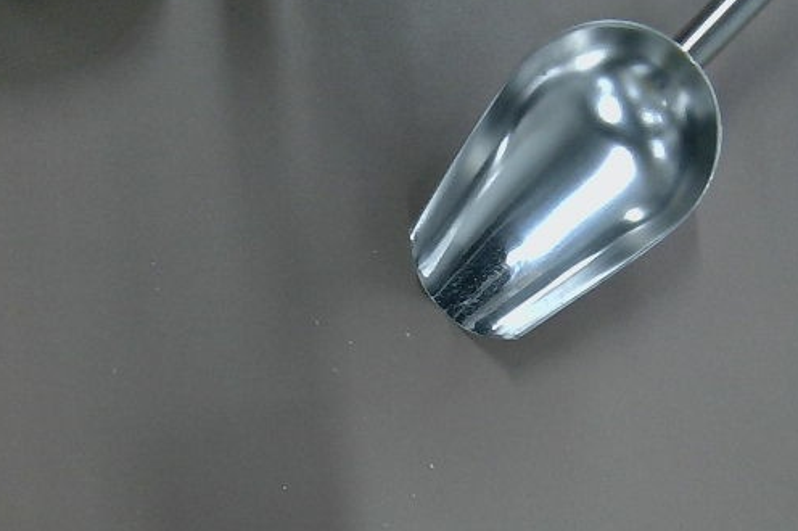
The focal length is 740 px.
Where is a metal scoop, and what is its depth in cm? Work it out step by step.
Pixel: (591, 156)
Edges: (512, 79), (689, 213)
Apparent size = sqrt((689 - 512)^2 + (213 - 79)^2) = 222 px
Physical size ≈ 9.7 cm
Distance from the camera = focal length * physical size / apparent size = 740 * 9.7 / 222 = 32.3 cm
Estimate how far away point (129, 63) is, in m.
0.36
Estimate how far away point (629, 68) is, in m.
0.32
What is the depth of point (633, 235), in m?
0.33
